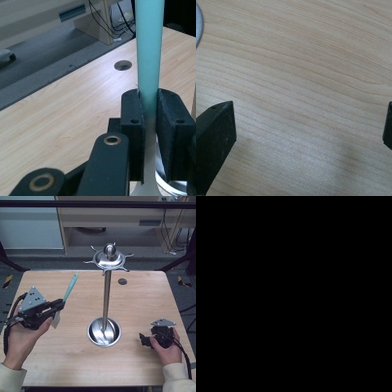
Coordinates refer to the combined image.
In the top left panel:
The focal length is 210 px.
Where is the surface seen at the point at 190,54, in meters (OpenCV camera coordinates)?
(0.259, -0.121, 0.558)

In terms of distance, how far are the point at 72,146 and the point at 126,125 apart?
1.155 feet

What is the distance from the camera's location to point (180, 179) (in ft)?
0.26

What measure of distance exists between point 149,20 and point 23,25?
1.49 m

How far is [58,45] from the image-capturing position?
6.648 feet

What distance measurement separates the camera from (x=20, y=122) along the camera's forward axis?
48.5 centimetres

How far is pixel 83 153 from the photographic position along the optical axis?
0.40m

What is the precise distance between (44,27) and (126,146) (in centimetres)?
155.6

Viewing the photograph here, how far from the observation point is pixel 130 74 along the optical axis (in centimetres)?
54.2

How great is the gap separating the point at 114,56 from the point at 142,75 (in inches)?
21.13

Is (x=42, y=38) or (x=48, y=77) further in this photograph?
(x=42, y=38)

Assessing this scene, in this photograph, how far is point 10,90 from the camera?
1626 millimetres

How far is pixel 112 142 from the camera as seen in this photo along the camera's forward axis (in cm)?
7.2

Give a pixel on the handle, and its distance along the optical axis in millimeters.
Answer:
[149,46], 83 millimeters

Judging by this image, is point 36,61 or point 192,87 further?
point 36,61

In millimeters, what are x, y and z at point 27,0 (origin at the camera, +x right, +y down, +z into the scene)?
(-427, -601, 1355)

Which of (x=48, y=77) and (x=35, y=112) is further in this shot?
(x=48, y=77)

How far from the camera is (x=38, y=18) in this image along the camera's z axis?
4.727ft
